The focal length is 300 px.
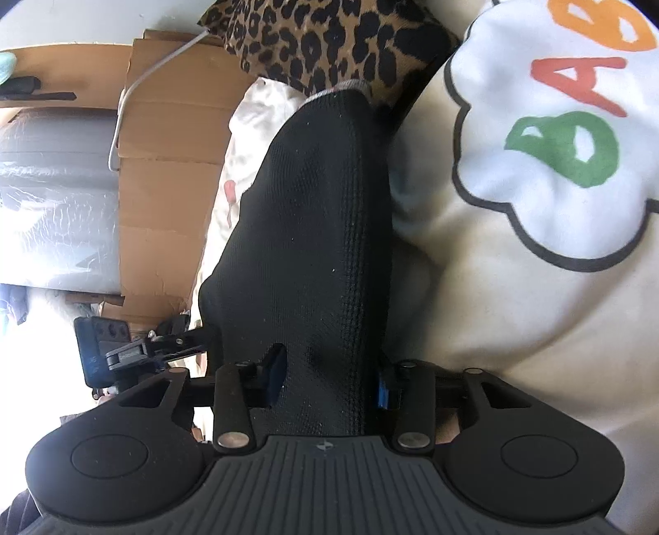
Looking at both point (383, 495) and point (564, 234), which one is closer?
point (383, 495)

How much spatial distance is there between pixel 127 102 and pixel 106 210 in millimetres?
322

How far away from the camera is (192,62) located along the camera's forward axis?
13.17 inches

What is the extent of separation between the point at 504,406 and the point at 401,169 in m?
0.11

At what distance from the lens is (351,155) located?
3.89 inches

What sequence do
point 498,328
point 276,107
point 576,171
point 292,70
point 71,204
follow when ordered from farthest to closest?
point 71,204 > point 276,107 > point 292,70 > point 498,328 > point 576,171

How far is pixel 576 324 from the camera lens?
2.88 inches

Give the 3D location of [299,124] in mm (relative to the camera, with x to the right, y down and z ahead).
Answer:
(-13, -72, 129)

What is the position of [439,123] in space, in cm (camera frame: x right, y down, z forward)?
(5.1, -7.0, 11.8)

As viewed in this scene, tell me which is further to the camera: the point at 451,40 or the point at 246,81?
the point at 246,81

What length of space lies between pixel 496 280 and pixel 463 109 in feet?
0.24

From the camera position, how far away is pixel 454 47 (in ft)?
0.34

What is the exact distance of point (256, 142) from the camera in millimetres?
330

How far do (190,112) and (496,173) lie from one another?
0.48 meters

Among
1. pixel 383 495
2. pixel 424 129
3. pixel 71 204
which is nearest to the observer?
pixel 383 495

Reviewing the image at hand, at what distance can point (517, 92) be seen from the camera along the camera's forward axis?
0.286ft

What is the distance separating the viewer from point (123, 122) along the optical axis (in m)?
0.37

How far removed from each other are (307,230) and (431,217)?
53mm

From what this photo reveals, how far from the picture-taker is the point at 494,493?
0.120 feet

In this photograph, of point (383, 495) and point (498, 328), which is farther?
point (498, 328)

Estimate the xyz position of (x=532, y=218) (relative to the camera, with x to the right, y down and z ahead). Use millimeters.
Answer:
(69, -20, 85)

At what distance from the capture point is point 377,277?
10.0 cm

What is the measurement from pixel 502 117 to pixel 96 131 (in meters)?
0.92
